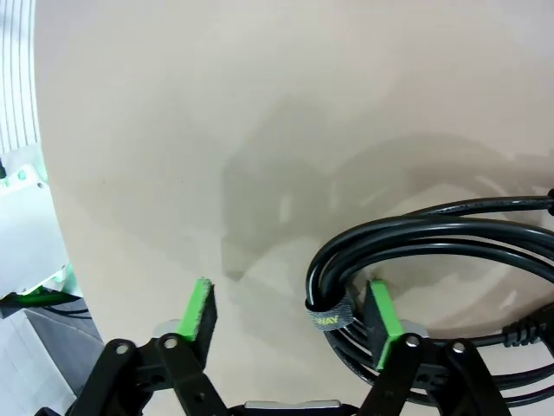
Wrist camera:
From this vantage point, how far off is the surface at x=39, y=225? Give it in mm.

approx. 322 mm

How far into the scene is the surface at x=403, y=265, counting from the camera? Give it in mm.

approx. 138 mm

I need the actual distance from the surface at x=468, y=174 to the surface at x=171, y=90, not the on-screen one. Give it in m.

approx. 0.139 m

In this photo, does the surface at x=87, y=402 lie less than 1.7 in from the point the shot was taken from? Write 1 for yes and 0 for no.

0

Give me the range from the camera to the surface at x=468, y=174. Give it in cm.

approx. 11.7 cm

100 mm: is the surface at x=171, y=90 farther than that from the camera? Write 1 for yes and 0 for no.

1

